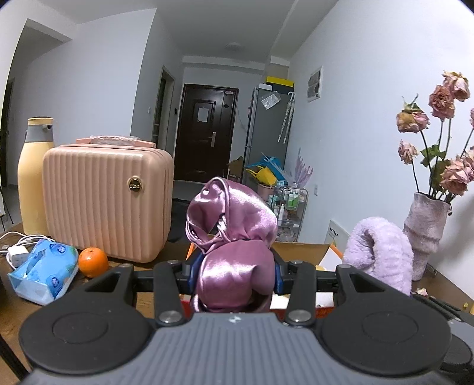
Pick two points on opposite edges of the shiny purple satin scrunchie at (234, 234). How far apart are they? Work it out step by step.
Physical size ≈ 4.9 cm
Edge pixels: (195, 244), (271, 245)
Size in the image = √((271 − 195)² + (245 − 244)²) = 76 px
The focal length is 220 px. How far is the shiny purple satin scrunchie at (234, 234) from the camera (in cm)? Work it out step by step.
Distance = focal length × physical size ÷ size in the image = 220 × 4.9 ÷ 76 = 14.2 cm
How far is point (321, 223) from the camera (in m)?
1.668
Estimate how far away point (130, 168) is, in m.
0.369
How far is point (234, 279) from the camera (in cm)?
9.8
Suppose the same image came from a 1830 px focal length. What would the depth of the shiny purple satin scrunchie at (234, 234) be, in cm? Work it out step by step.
Distance = focal length × physical size ÷ size in the image = 1830 × 4.9 ÷ 76 = 118.0 cm
